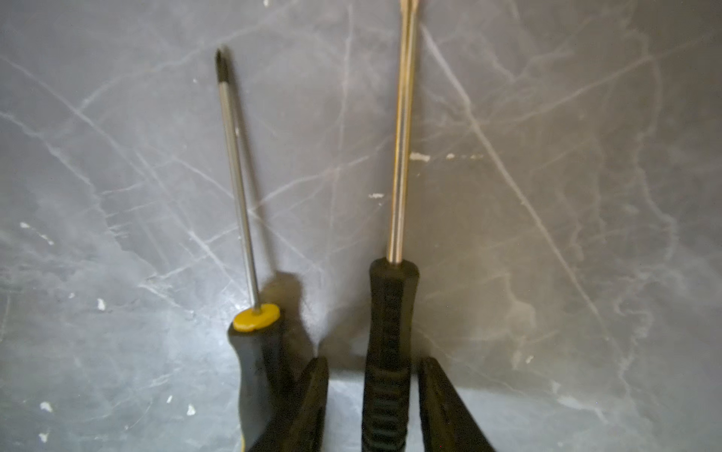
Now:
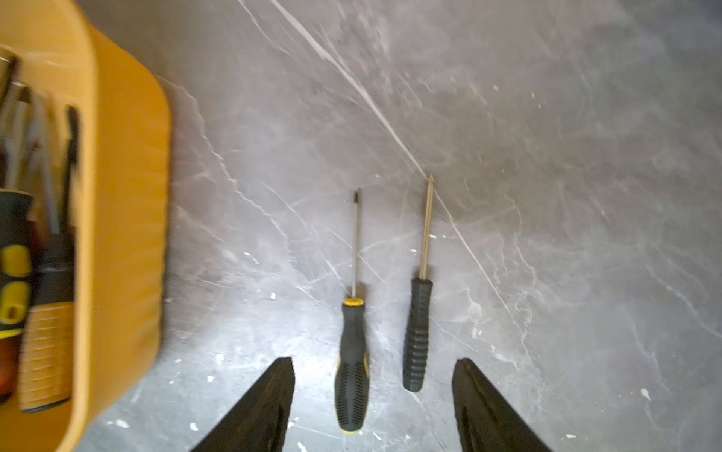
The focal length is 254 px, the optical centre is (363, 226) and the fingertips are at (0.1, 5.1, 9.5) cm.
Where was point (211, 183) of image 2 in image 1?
out of view
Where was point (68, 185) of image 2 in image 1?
out of view
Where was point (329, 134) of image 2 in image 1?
out of view
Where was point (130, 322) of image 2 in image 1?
out of view
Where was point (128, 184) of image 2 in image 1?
out of view
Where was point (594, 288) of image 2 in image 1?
out of view
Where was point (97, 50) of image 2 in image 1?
out of view
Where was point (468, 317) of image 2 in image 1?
[505, 332]
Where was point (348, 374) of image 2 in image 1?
out of view
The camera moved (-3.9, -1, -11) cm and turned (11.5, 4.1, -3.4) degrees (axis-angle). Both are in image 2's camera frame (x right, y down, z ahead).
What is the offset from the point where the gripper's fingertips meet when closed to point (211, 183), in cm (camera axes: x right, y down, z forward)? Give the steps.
Same point in image 1: out of view, so can't triangulate
Depth by eye ≈ 18.7 cm
Right of the camera ≈ -11.2 cm
Down from the camera ≈ -3.0 cm
From the fingertips = (right, down, depth) − fingertips = (-11.2, -3.0, 18.7) − (0.1, 5.1, 9.5) = (-11.3, -8.1, 9.2) cm
Would closing now pinch that exact spot? no
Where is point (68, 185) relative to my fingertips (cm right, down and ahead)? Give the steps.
Same point in image 1: out of view, so can't triangulate
Depth by eye ≈ 17.9 cm
Right of the camera ≈ -20.9 cm
Down from the camera ≈ -2.7 cm
From the fingertips = (right, down, depth) − fingertips = (-20.9, -2.7, 17.9) − (0.1, 5.1, 9.5) = (-21.0, -7.8, 8.4) cm
Would closing now pinch that exact spot? no
